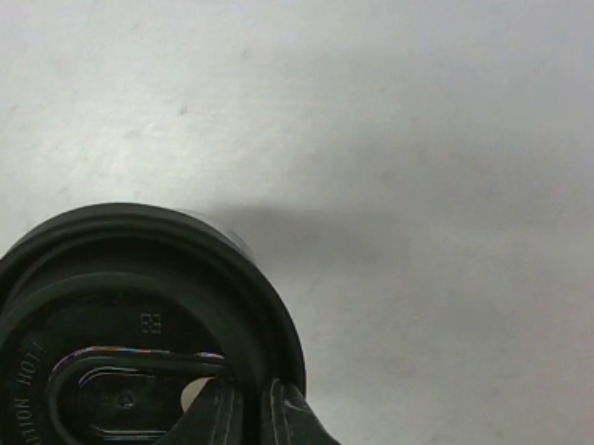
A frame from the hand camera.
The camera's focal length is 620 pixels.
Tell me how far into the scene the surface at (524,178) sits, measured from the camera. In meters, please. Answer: I'd estimate 0.294 meters.
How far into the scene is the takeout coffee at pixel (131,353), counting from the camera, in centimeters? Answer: Maybe 14.1 centimeters.
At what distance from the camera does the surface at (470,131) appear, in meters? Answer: It's about 0.293 meters away.
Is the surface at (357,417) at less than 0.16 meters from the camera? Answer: no
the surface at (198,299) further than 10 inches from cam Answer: no
